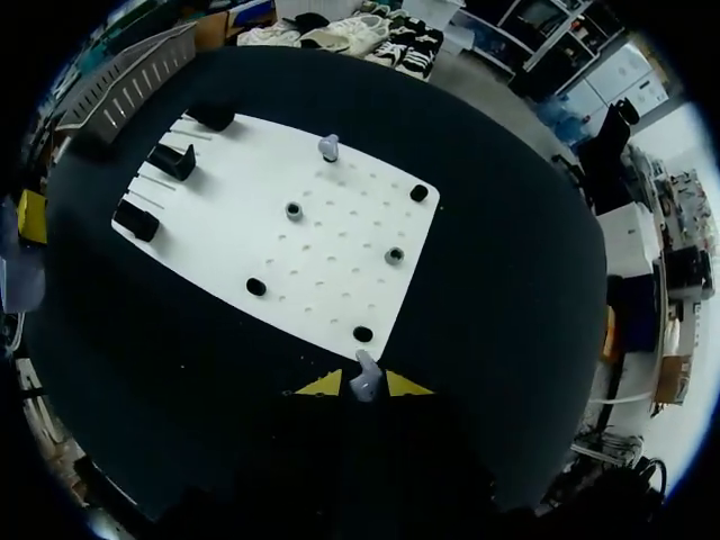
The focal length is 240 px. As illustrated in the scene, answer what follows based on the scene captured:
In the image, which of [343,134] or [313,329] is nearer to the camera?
[313,329]

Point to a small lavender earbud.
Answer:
(362, 375)

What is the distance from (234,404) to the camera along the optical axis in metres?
0.15

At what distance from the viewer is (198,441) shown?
0.14 meters

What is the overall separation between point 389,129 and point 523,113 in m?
2.48

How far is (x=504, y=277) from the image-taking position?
205 millimetres

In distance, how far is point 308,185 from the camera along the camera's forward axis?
17.2cm

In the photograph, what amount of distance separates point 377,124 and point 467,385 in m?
0.27

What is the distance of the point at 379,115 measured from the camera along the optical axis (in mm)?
205

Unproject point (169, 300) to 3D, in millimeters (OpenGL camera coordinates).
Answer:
(-162, -15, -147)

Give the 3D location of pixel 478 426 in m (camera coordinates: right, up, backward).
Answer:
(0.111, -0.141, -0.181)

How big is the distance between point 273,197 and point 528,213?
0.27m

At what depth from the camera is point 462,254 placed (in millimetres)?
198

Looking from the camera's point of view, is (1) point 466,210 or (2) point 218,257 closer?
(2) point 218,257

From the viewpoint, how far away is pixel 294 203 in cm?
15.5

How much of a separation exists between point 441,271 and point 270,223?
0.14 m

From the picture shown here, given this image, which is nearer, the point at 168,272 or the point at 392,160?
the point at 168,272

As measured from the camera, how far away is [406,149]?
0.20 m
